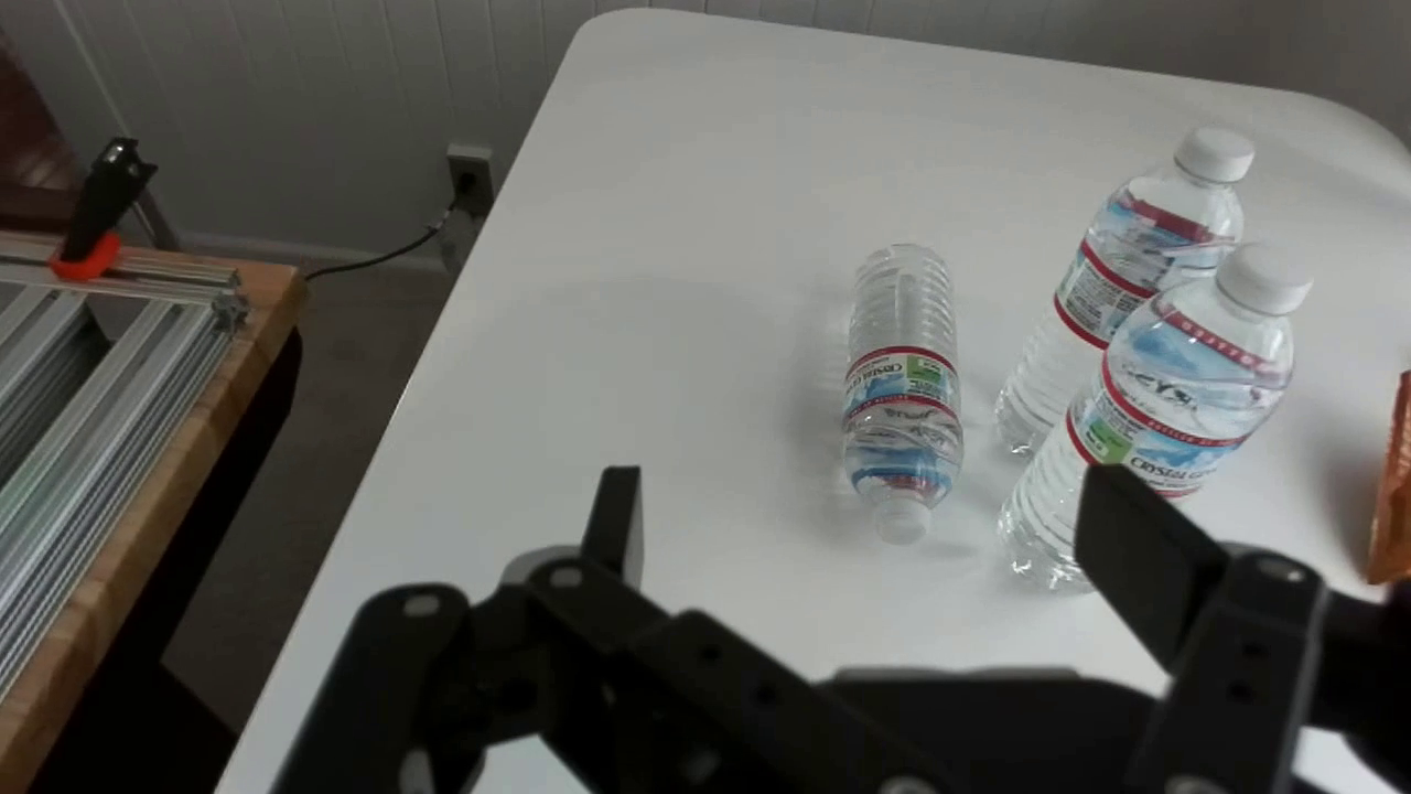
Operator: If you read the image row by row starting at the bottom edge, which of the solitary bottle seen at [904, 444] or the cap seen at [1217, 150] comes up first?
[A] the solitary bottle
[B] the cap
Robot: [A] the solitary bottle
Operator: On a mirror-reversed display of this view, which side of the cap seen at [1217, 150] would the solitary bottle seen at [904, 444] show up on, right or left?
[A] left
[B] right
Robot: [B] right
Operator: From the camera's viewpoint, would 'go right of the cap seen at [1217, 150]' be a good hint for finding the solitary bottle seen at [904, 444]?
[A] yes
[B] no
Robot: [B] no
Operator: To drag a selection box from the center of the solitary bottle seen at [904, 444] to the center of the cap seen at [1217, 150] in top-origin pixel coordinates, would the y displacement be negative or positive?
[A] positive
[B] negative
Robot: [B] negative
